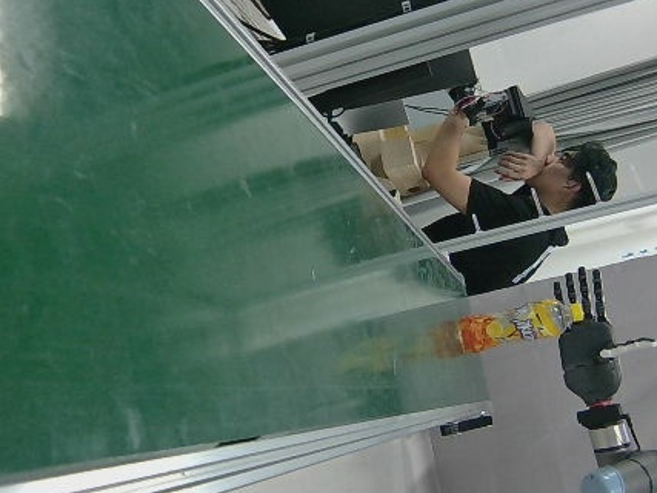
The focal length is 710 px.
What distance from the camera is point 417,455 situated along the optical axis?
63.59 inches

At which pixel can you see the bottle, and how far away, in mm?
(500, 328), 1400 mm

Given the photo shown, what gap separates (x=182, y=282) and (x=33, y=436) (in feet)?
0.352

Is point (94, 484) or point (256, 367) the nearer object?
point (94, 484)

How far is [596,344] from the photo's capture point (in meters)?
1.388

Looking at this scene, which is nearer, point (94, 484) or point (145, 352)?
point (94, 484)

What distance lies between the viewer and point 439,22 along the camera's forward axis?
735 millimetres

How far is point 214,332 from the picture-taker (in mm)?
317

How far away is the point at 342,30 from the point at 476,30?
0.475 feet

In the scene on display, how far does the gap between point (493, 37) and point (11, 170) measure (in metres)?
0.642

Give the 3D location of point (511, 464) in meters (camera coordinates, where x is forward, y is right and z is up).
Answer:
(1.731, 0.446, -0.530)

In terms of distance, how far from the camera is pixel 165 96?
319 mm

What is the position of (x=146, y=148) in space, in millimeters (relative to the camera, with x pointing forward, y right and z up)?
(291, -73, 40)

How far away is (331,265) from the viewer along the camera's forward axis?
0.536m

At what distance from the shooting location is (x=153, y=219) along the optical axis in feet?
0.927

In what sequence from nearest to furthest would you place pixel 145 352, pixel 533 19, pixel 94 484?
pixel 94 484, pixel 145 352, pixel 533 19

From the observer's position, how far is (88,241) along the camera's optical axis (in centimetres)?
23.8

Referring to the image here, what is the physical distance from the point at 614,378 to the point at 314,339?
1.104m
